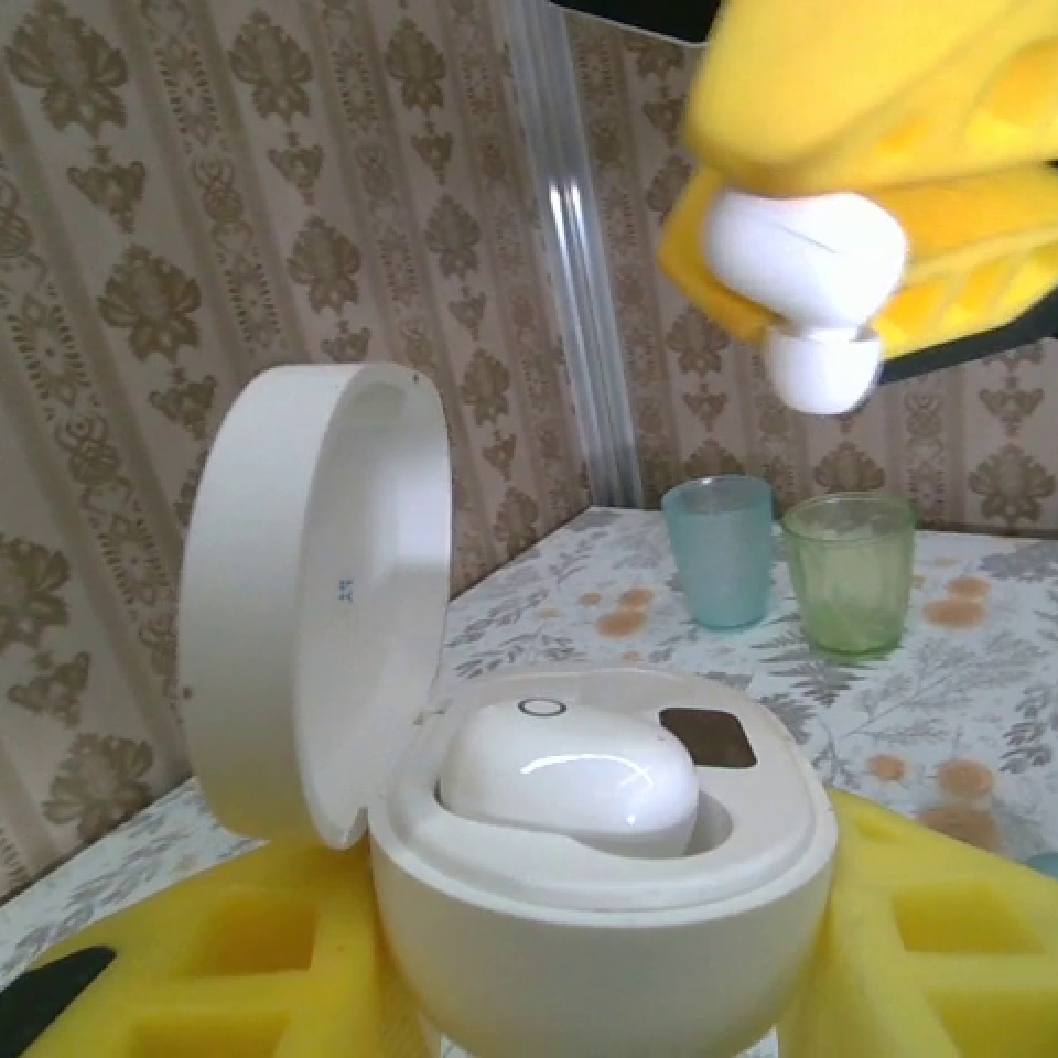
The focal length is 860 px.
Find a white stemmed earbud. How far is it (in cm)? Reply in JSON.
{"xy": [600, 776], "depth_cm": 6.4}
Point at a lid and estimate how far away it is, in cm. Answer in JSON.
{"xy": [347, 605], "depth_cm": 7.8}
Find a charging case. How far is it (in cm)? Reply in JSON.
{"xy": [536, 942], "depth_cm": 5.6}
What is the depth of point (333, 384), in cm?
6.3
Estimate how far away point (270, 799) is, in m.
0.059
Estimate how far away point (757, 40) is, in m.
0.080
